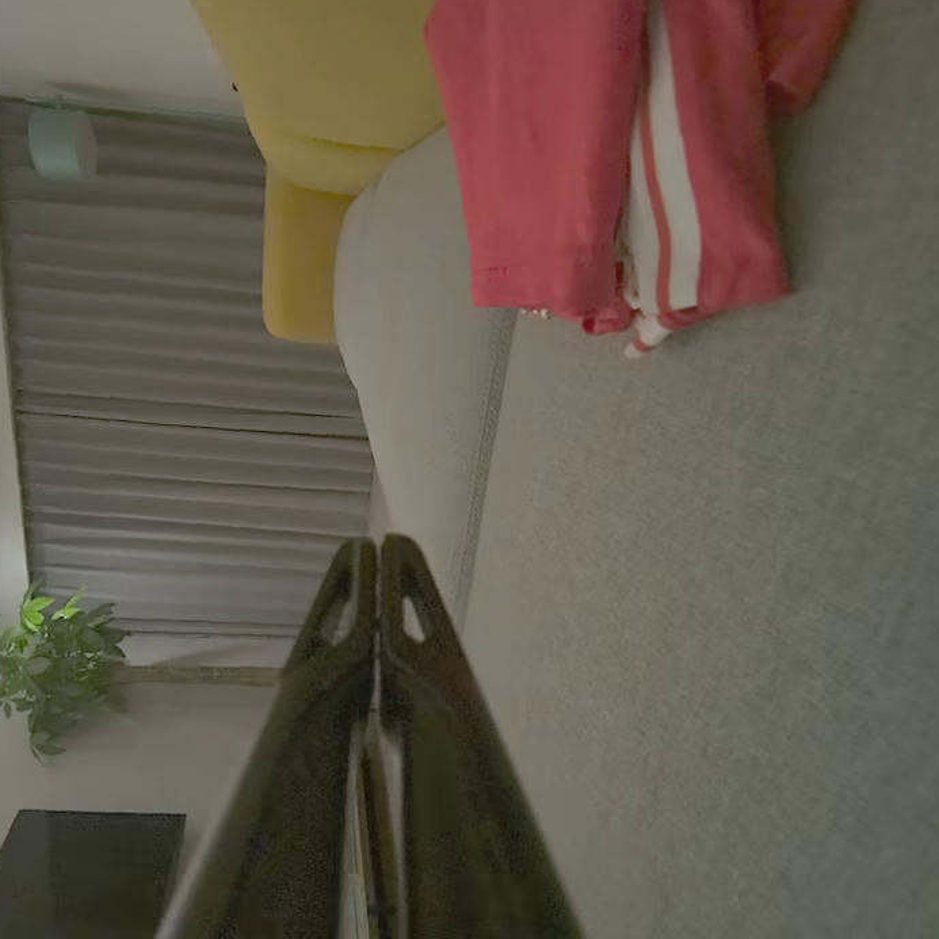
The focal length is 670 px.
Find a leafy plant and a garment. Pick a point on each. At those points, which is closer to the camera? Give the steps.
Leafy plant: pixel (60, 645), depth ≈ 332.8 cm
Garment: pixel (535, 33), depth ≈ 20.6 cm
Compare the depths: 20.6 < 332.8
Closer to the camera: garment
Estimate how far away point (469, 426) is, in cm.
59.0
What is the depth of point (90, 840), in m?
2.678
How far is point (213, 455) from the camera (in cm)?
384.2
